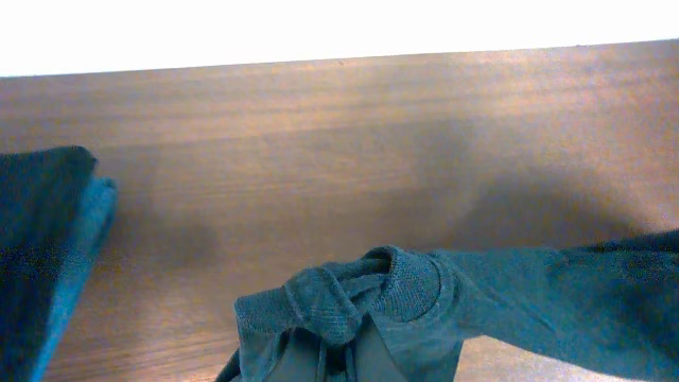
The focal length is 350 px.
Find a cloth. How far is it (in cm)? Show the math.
Location: (57, 202)
Edge pixels: (57, 148), (57, 341)
Size in pixels = 341 - 148 = 193 px
True size ≈ 18.0 cm
Distance from the camera = focal length * true size / size in pixels = 350 * 18.0 / 193 = 32.6 cm
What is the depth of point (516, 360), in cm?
32.9
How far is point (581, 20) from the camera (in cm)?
55.4
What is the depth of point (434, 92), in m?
0.52
